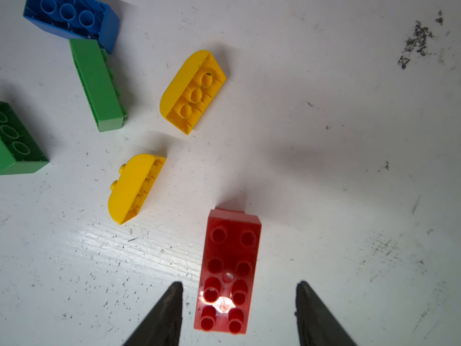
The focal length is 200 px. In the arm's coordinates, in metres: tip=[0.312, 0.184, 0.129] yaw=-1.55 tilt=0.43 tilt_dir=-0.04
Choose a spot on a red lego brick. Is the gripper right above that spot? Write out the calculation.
Red lego brick: pixel (234, 228)
Going straight down, the gripper lands at: (240, 269)
Error right in the image ≈ -0.004 m
Error up in the image ≈ 0.022 m
Image right, in the arm's axes = (cos(yaw), sin(yaw)) = (cos(-1.55), sin(-1.55)) = (0.021, -1.000)
Image up, in the arm's axes = (-sin(yaw), cos(yaw)) = (1.000, 0.021)
Move = error right × image right + error up × image up = -0.004 × (0.021, -1.000) + 0.022 × (1.000, 0.021) = (0.022, 0.004) m
New position = tip + move = (0.312, 0.184) + (0.022, 0.004) = (0.334, 0.188) m
Length of the move = √(0.022² + 0.004²) = 0.022 m
Lined up (within 0.02 m)? 0.022 ≥ 0.02, so no
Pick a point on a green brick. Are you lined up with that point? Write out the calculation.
Green brick: pixel (90, 56)
Going straight down, the gripper lands at: (240, 269)
Error right in the image ≈ -0.124 m
Error up in the image ≈ 0.141 m
Image right, in the arm's axes = (cos(yaw), sin(yaw)) = (cos(-1.55), sin(-1.55)) = (0.021, -1.000)
Image up, in the arm's axes = (-sin(yaw), cos(yaw)) = (1.000, 0.021)
Move = error right × image right + error up × image up = -0.124 × (0.021, -1.000) + 0.141 × (1.000, 0.021) = (0.138, 0.127) m
New position = tip + move = (0.312, 0.184) + (0.138, 0.127) = (0.450, 0.311) m
Length of the move = √(0.138² + 0.127²) = 0.188 m
Lined up (within 0.02 m)? 0.188 ≥ 0.02, so no
